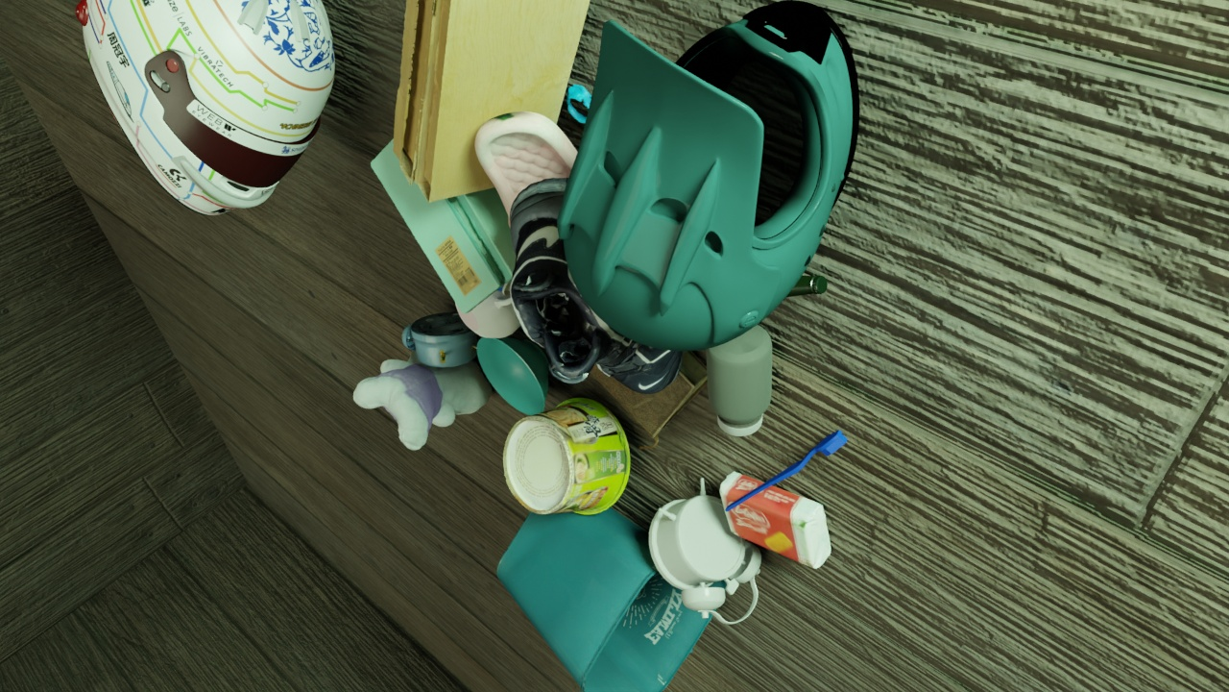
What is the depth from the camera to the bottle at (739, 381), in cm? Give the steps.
Edges: (747, 330), (747, 435)
True size across the line of sight ≈ 9.8 cm
Apparent size = 435 - 330 = 105 px
Focal length ≈ 880 px
Distance = focal length * true size / apparent size = 880 * 9.8 / 105 = 82.1 cm
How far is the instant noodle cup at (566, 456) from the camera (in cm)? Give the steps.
Edges: (502, 456), (630, 456)
True size across the line of sight ≈ 15.6 cm
Apparent size = 630 - 502 = 128 px
Distance = focal length * true size / apparent size = 880 * 15.6 / 128 = 107.2 cm
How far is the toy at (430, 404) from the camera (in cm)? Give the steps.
Edges: (353, 399), (491, 390)
True size across the line of sight ≈ 19.1 cm
Apparent size = sqrt((491 - 353)^2 + (399 - 390)^2) = 138 px
Distance = focal length * true size / apparent size = 880 * 19.1 / 138 = 121.8 cm
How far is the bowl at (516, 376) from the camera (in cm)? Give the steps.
Edges: (525, 339), (525, 414)
True size across the line of sight ≈ 9.6 cm
Apparent size = 414 - 339 = 75 px
Distance = focal length * true size / apparent size = 880 * 9.6 / 75 = 112.6 cm
